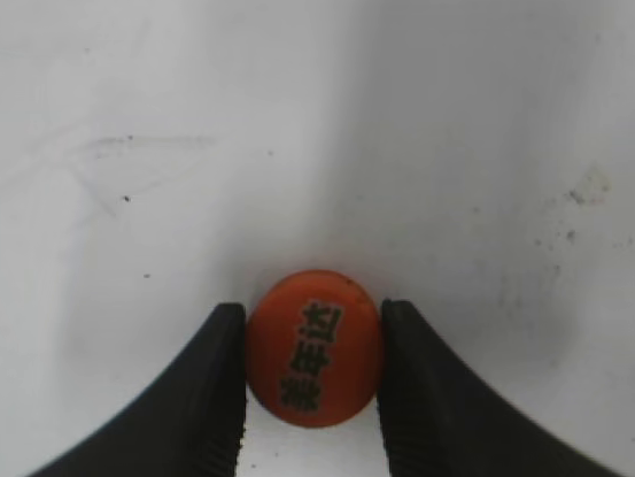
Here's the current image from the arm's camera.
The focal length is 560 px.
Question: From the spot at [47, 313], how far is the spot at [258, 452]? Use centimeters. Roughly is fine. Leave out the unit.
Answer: 6

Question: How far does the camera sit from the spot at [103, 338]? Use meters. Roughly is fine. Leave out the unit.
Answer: 0.13

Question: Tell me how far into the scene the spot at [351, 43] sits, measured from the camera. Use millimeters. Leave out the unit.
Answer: 117

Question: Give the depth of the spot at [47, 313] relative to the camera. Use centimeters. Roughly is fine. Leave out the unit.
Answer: 13

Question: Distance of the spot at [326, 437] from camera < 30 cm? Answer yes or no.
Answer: Yes

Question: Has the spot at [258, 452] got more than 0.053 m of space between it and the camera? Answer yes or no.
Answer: Yes

